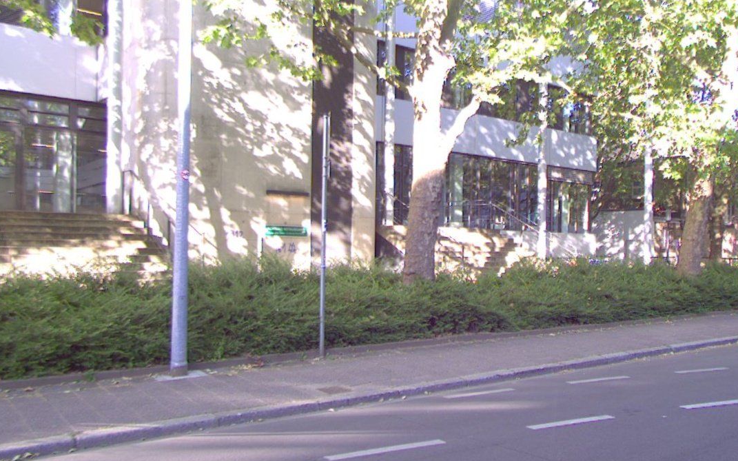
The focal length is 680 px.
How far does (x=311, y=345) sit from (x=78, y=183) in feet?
50.2

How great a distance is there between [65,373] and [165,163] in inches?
391

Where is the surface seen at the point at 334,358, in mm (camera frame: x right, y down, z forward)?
(-454, 1658, 9185)

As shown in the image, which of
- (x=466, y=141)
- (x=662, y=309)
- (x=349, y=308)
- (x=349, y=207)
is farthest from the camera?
(x=466, y=141)

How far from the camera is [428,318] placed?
10.8 m

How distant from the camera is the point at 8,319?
8.16 metres

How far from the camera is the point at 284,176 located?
1828cm

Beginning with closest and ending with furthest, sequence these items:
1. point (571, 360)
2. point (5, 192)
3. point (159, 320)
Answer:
1. point (159, 320)
2. point (571, 360)
3. point (5, 192)

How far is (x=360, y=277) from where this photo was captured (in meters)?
11.7

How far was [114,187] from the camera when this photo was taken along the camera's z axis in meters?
16.7

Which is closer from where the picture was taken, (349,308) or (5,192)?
(349,308)

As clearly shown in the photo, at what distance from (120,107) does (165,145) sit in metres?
1.33

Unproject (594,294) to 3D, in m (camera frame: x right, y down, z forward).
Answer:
(4.70, 1.29, 13.96)

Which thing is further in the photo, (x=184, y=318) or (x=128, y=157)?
(x=128, y=157)

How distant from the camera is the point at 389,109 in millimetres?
21593

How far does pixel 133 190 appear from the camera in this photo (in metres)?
17.4

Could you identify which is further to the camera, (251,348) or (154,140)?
(154,140)

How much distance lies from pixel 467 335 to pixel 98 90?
45.8 feet

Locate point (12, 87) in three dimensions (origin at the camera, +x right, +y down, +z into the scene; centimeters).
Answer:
(-944, -366, 1904)

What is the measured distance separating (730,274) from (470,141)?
1385 centimetres

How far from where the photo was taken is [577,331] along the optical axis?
12.4 metres

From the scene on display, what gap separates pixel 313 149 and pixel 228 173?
8.48 feet

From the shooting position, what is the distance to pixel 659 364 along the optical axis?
958 cm
